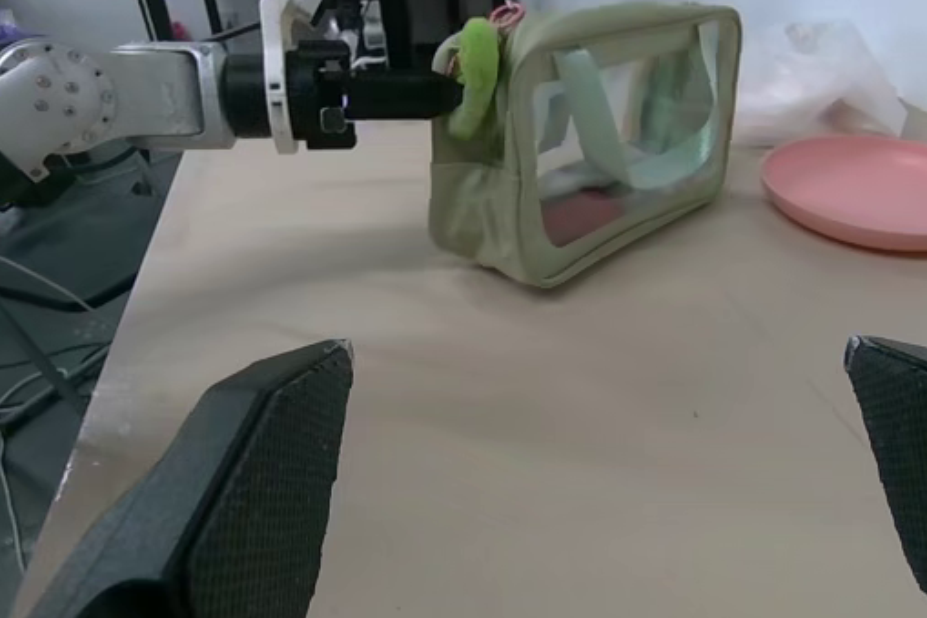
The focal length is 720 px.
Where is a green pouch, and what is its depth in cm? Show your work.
Pixel: (600, 144)
Edges: (579, 270), (590, 9)
Size in pixels = sqrt((590 - 579)^2 + (270 - 9)^2) = 261 px
Physical size ≈ 16.4 cm
Distance from the camera = focal length * physical size / size in pixels = 720 * 16.4 / 261 = 45.2 cm
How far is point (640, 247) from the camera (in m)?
0.525
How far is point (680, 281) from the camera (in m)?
0.482
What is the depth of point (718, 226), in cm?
55.1
